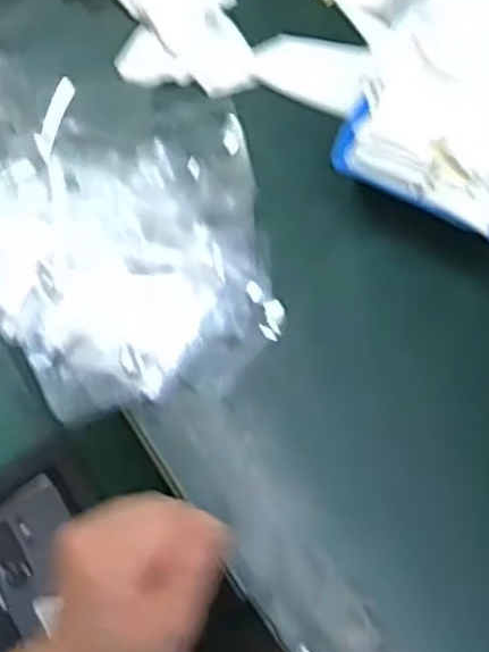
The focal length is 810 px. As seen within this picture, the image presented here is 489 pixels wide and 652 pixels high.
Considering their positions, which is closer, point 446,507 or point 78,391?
point 78,391

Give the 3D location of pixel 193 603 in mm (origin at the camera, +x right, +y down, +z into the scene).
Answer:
(-23, 125, 365)

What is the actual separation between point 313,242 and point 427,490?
0.790ft

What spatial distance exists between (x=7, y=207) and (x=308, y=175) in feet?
0.906

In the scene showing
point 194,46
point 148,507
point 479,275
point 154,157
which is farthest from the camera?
point 479,275

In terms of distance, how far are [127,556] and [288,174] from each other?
0.409 m

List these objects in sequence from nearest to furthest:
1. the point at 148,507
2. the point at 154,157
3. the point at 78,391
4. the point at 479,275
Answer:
the point at 148,507
the point at 78,391
the point at 154,157
the point at 479,275

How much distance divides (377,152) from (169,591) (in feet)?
0.920

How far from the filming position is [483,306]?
668 millimetres

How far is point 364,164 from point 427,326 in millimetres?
244

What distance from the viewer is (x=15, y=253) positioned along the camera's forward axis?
506 millimetres

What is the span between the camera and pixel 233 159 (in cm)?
51.8

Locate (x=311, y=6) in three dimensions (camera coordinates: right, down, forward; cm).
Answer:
(5.1, -24.7, 63.1)

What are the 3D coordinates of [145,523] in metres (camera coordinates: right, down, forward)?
(-0.046, 0.091, 0.370)

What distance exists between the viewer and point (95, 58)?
609 millimetres

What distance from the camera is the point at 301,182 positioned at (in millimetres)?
690

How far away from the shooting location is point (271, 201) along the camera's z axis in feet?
2.284

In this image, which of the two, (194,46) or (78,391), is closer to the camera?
(78,391)

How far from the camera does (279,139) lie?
2.180 ft

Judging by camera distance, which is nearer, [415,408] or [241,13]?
[241,13]

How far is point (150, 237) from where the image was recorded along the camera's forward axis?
49.5 centimetres

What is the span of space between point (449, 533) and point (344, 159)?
1.220 feet

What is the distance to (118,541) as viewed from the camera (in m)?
0.366
